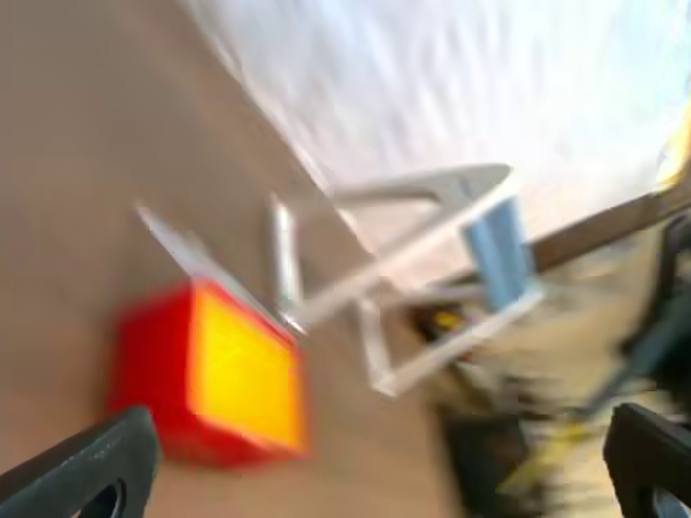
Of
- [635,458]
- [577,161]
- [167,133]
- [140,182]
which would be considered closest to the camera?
[635,458]

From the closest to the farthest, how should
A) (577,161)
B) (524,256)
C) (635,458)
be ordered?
(635,458), (524,256), (577,161)

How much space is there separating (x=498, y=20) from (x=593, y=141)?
0.379 m

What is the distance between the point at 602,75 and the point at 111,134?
753mm

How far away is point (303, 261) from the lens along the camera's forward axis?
2.038 feet

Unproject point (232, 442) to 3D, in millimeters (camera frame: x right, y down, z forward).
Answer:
(-65, 107, 274)

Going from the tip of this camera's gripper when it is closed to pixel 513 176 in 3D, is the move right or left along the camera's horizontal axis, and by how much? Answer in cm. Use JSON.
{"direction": "right", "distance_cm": 17.2}

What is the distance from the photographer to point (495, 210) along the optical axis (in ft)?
1.640

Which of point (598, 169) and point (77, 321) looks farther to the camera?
point (598, 169)

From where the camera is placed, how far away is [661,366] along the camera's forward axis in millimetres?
227

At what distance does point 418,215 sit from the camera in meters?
0.959

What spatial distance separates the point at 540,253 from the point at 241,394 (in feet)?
3.430

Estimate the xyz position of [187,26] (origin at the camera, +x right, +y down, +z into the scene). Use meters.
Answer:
(-0.180, -0.267, 0.544)

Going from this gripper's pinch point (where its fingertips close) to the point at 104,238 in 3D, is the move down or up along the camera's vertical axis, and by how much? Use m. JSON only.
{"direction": "up", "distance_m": 0.049}

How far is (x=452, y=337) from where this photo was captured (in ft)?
2.335

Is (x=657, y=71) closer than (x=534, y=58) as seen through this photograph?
No

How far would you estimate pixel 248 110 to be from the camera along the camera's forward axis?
63.5 centimetres

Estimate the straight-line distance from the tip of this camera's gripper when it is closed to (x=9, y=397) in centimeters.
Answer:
19.8

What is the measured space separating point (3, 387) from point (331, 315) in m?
0.454

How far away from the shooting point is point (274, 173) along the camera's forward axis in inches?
25.10

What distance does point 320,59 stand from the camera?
0.634 metres

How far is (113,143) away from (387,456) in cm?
52.8

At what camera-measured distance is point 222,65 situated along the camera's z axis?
60.1 cm

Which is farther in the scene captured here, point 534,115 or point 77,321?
point 534,115

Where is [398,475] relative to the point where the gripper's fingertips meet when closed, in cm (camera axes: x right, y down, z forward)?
(7.1, 27.6, 56.9)

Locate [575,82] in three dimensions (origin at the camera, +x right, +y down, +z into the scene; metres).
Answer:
(0.383, -0.294, 0.755)

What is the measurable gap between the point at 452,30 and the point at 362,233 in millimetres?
438
